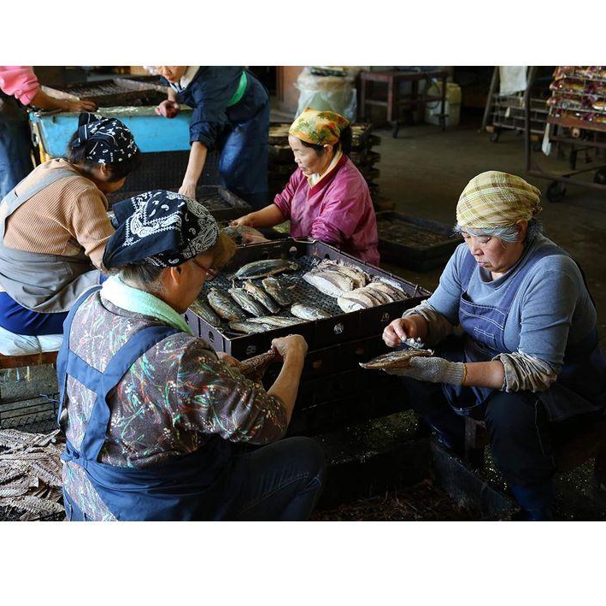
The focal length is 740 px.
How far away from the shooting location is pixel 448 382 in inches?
109

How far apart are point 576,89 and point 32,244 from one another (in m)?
6.11

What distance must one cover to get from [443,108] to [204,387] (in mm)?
10894

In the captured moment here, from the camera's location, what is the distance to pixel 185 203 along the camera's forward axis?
6.86ft

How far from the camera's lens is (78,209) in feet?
11.1

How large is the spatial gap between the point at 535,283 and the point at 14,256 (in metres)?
2.34

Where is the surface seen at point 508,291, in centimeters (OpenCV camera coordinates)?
(78, -4, 281)

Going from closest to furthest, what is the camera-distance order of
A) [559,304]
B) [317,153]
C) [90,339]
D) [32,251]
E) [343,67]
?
1. [90,339]
2. [559,304]
3. [32,251]
4. [317,153]
5. [343,67]

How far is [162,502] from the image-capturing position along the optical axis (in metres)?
2.18

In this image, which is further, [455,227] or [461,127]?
[461,127]

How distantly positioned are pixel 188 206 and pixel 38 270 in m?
1.73

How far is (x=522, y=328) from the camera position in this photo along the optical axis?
2708mm

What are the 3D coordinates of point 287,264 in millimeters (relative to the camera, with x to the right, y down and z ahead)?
(-80, -199, 3848)

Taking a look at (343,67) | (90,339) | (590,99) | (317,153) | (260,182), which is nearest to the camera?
(90,339)

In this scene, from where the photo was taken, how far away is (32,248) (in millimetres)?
3490

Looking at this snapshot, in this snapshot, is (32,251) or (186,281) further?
(32,251)

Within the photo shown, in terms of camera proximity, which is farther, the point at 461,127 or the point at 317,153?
the point at 461,127

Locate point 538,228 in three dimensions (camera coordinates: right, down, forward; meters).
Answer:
(0.88, -0.28, 2.78)

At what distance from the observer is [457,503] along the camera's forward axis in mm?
3053

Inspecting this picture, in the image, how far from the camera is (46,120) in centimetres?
528

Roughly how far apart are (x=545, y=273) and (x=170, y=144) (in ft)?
12.5

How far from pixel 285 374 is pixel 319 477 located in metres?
0.37

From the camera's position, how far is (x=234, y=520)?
236cm
